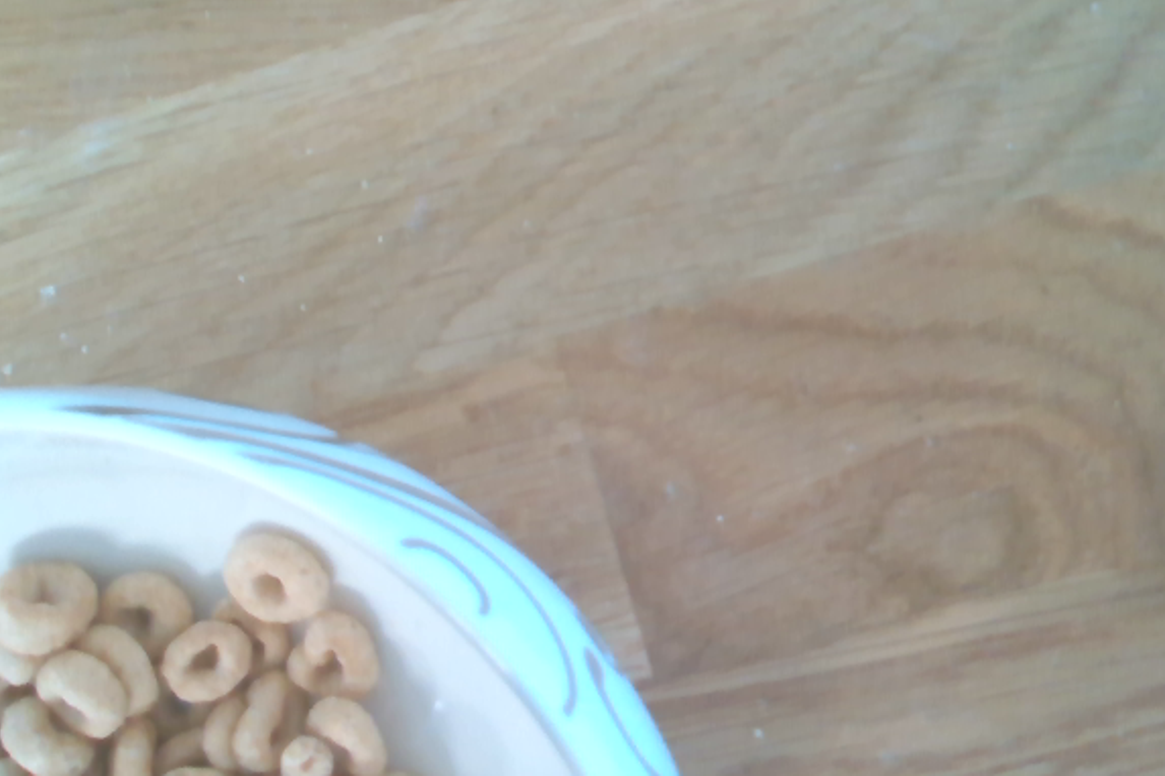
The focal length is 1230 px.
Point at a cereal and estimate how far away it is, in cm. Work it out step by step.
Position in the image: (275, 577)
Opposite edges: (237, 540), (312, 615)
Apparent size = √((312 − 237)² + (615 − 540)²) = 106 px
True size ≈ 1.4 cm
Distance = focal length × true size / apparent size = 1230 × 1.4 / 106 = 16.2 cm
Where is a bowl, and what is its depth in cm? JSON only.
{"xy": [102, 480], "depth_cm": 16.5}
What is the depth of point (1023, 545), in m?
0.167
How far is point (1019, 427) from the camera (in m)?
0.167
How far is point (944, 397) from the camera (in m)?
0.169
